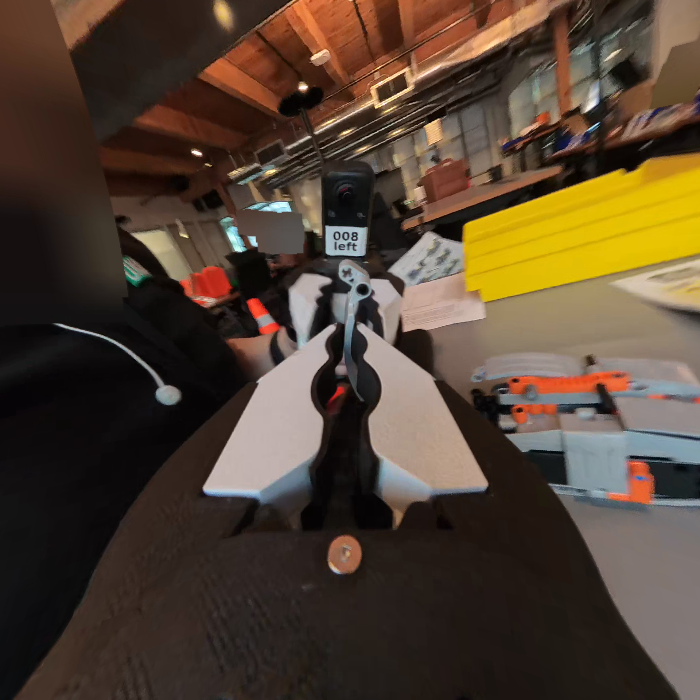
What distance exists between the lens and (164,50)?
7.950 feet

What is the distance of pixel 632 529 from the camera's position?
0.15m

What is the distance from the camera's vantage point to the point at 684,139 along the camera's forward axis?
217.0 cm

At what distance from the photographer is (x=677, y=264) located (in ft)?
1.19

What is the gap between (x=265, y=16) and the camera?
220.6 centimetres

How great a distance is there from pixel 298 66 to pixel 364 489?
6514 millimetres

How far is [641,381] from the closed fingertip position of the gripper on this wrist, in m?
0.16

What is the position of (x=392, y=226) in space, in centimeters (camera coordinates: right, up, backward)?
(28.4, 81.8, -194.6)

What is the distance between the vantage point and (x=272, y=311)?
8.557 ft

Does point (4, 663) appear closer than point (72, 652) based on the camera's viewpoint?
No

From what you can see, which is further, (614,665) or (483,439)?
(483,439)

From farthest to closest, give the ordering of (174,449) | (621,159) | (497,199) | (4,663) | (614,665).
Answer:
(621,159)
(497,199)
(174,449)
(4,663)
(614,665)

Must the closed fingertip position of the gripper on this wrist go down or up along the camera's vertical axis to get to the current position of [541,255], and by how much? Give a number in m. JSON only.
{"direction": "up", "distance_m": 0.119}

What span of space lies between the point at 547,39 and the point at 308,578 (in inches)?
310.98

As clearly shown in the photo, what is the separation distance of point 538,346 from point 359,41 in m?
6.70

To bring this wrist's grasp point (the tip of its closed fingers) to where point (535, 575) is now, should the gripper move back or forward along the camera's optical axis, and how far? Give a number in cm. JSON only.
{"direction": "back", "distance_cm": 10.2}

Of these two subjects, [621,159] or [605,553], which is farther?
[621,159]

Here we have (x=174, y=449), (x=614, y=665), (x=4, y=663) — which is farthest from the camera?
(x=174, y=449)

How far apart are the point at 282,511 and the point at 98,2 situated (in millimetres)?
3967

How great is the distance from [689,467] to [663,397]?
1.36 inches

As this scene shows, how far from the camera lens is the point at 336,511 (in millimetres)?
196

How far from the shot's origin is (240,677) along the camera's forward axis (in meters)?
0.04

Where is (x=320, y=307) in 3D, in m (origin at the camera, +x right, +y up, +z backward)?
(-0.018, 0.026, -0.180)

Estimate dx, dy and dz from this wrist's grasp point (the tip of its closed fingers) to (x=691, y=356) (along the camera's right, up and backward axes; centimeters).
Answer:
(27.1, -1.8, -7.8)

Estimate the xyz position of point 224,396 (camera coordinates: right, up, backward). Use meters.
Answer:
(-0.131, -0.048, -0.306)

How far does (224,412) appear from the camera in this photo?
3.31 inches

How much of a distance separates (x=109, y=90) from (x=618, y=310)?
13.515 ft
